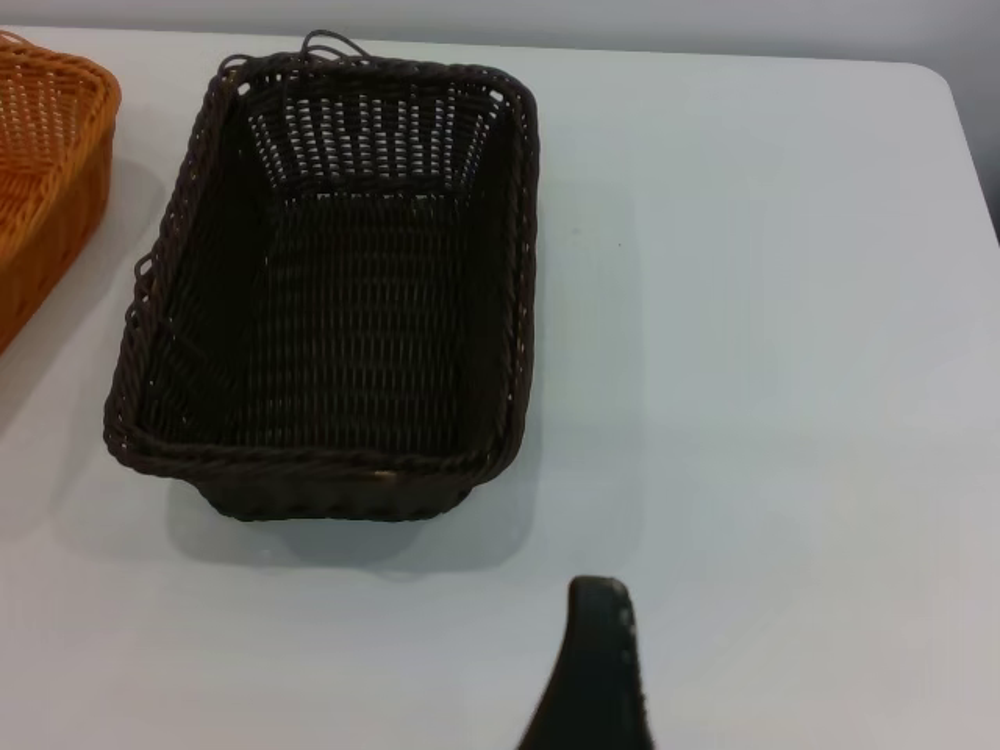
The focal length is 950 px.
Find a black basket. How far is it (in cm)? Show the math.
Pixel: (338, 299)
Edges: (293, 517), (394, 58)
Size in pixels = √((394 - 293)² + (517 - 58)²) = 470 px
Real size ≈ 27.7 cm
Distance from the camera = focal length × real size / size in pixels = 950 × 27.7 / 470 = 56.0 cm
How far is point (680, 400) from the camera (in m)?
0.556
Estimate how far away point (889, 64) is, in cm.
72.1
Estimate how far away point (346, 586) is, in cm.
49.3
